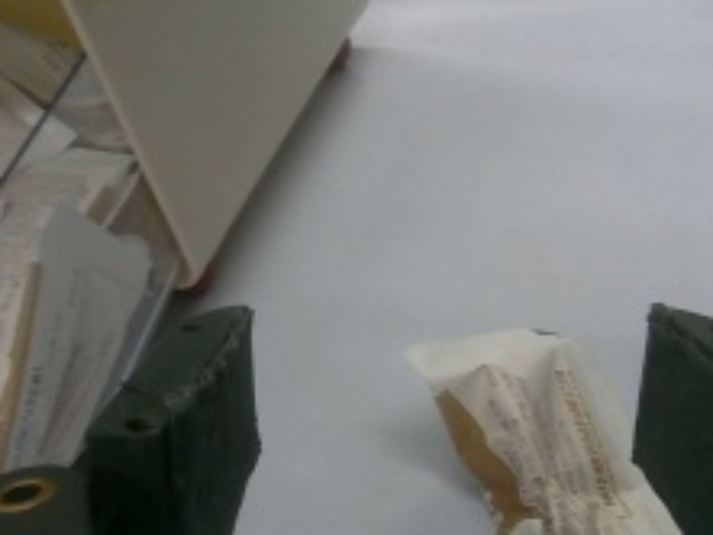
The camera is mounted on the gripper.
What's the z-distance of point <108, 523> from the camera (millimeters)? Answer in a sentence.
Relative to the camera, point <108, 523> sits at a depth of 69 millimeters.

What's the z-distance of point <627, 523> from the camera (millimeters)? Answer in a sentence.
Relative to the camera, point <627, 523> sits at a depth of 135 millimeters.

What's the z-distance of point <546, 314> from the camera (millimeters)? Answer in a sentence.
Relative to the camera, point <546, 314> sits at a depth of 182 millimeters.

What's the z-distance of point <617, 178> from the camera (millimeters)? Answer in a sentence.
Relative to the camera, point <617, 178> sits at a depth of 213 millimeters.

